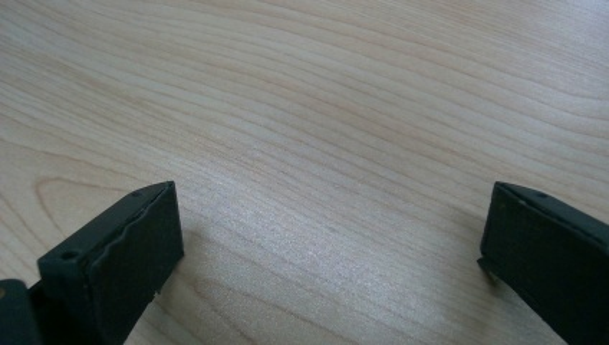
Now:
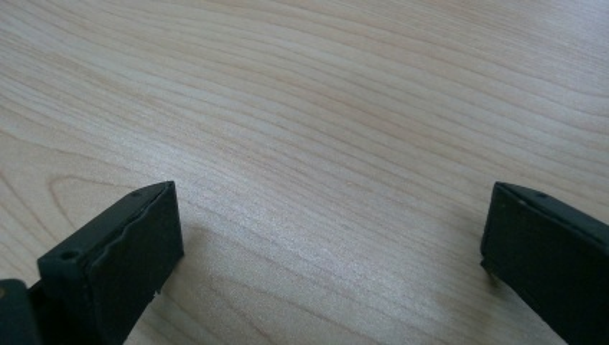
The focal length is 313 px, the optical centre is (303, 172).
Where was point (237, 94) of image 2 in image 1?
[226, 95]
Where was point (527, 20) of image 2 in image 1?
[518, 22]
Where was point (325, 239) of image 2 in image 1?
[311, 242]
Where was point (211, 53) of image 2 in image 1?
[201, 55]
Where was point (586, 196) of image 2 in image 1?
[574, 198]
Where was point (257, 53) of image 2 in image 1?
[247, 55]
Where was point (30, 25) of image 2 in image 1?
[20, 26]
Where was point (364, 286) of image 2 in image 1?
[349, 289]
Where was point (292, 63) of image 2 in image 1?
[281, 65]
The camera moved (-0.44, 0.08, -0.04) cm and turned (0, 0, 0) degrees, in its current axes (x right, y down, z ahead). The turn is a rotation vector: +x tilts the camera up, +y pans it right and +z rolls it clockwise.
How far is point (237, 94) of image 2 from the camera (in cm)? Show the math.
Same point in image 1: (226, 95)
Lens distortion: small
Without the rotation = (226, 95) rotated by (0, 0, 0) degrees = (226, 95)
Parallax in x = 226 - 237 = -11 px
Pixels from centre = 226 - 303 = -77 px
Depth = (focal length * move right - pixels from centre * move ahead) / parallax = (313 * (-0.44) - (-77) * (-0.04)) / (-11) = (-137.72 - 3.08) / (-11) = -140.8 / (-11) = 12.8 cm
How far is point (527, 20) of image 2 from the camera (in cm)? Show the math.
Same point in image 1: (518, 22)
Lens distortion: small
Without the rotation = (518, 22) rotated by (0, 0, 0) degrees = (518, 22)
Parallax in x = 518 - 527 = -9 px, too small to triangulate
Depth ~ 14.2 cm
